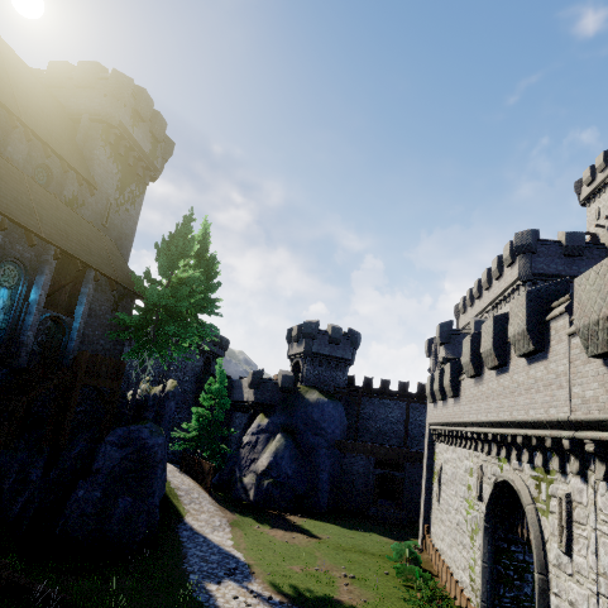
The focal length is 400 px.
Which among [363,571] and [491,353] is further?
[363,571]

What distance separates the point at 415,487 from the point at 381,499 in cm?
451

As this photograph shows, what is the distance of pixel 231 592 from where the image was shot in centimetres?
1676

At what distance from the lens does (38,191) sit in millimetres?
20169

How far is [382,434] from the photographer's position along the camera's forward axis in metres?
42.8

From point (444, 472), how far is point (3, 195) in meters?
26.7

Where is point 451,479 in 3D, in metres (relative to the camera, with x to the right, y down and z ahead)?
(8.30, 9.93, 22.19)

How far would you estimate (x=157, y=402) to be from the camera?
26.3 metres

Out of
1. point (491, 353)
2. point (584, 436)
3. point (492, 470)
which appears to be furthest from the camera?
point (492, 470)

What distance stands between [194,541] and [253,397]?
19532 millimetres

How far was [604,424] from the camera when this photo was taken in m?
8.30

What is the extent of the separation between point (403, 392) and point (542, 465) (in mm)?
33968

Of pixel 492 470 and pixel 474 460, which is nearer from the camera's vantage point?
pixel 492 470

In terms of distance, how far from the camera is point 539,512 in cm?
1158

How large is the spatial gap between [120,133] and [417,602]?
32.0 metres

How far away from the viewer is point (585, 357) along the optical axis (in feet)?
30.5

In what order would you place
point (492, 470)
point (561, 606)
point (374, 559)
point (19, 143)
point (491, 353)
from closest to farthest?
point (561, 606)
point (491, 353)
point (492, 470)
point (19, 143)
point (374, 559)

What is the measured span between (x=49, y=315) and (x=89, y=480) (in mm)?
8069

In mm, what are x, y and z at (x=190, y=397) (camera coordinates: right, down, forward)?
(-14403, 12034, 50827)

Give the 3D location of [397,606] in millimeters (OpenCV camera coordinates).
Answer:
(4212, 13634, 17520)

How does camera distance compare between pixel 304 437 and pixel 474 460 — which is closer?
pixel 474 460

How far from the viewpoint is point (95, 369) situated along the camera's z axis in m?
18.5

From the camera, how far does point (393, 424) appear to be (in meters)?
42.9
